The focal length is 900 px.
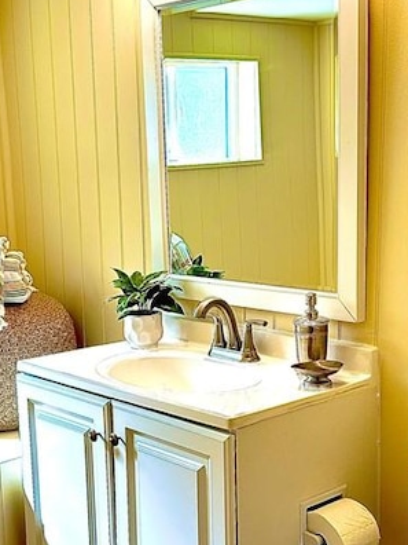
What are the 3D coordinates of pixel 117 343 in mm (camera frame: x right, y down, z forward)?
(-271, 223, 2814)

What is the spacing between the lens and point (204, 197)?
8.35 feet

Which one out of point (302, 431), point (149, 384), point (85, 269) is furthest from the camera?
point (85, 269)

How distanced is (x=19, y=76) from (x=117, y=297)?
95 centimetres

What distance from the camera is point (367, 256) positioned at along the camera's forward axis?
217cm

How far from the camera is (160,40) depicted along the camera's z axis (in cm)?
259

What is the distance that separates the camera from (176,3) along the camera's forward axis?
8.27 ft

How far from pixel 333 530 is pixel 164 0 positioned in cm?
149

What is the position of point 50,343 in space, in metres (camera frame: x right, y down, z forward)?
(-0.48, 0.22, 2.83)

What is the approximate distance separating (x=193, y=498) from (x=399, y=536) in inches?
22.0

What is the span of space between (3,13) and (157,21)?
2.85 feet

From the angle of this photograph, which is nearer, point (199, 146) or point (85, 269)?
point (199, 146)

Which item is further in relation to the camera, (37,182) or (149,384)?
(37,182)

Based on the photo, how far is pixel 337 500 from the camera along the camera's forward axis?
2088 mm

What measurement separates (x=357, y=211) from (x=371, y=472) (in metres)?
0.64

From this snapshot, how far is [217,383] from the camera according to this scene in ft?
7.68

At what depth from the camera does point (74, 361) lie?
97.5 inches

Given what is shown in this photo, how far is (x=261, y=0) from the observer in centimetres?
232

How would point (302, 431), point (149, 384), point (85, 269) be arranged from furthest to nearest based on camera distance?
point (85, 269) > point (149, 384) > point (302, 431)

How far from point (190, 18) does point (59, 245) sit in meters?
0.97

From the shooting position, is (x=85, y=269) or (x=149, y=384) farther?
(x=85, y=269)

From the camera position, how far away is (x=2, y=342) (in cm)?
274

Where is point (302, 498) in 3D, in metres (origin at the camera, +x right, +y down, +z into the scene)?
(0.22, 0.51, 2.02)
